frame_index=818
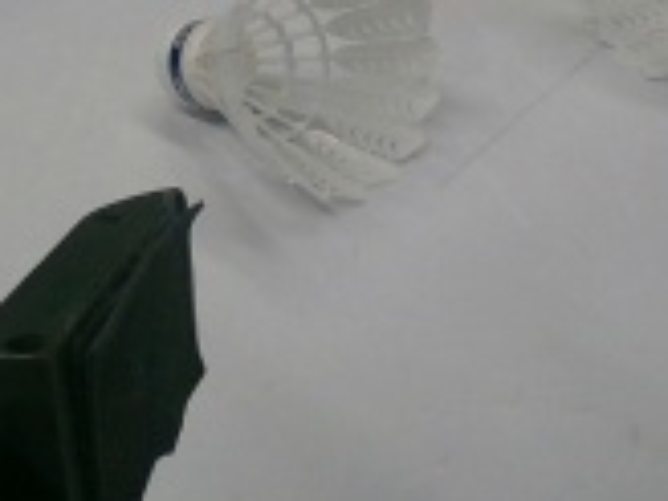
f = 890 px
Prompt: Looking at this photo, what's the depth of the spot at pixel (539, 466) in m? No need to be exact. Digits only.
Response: 0.16

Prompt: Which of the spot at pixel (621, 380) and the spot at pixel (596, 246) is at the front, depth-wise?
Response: spot at pixel (621, 380)

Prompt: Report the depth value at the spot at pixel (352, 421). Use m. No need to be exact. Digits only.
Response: 0.17

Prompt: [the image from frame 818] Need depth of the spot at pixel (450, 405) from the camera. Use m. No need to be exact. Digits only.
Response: 0.17

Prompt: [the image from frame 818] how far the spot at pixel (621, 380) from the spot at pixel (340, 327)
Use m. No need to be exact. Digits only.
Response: 0.06

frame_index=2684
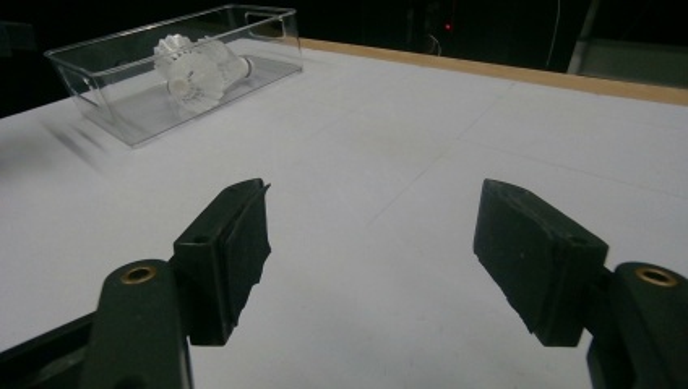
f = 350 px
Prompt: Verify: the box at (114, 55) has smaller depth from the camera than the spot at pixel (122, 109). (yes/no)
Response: no

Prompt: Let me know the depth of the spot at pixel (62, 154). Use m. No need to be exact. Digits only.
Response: 0.36

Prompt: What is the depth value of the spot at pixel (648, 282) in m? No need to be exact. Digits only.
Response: 0.06

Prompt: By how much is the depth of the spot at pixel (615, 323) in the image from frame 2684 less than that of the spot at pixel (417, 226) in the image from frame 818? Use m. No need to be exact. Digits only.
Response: 0.15

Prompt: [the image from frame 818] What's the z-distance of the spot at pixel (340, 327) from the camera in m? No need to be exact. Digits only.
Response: 0.19

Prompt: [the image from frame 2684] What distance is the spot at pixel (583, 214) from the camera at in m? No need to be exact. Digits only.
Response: 0.22

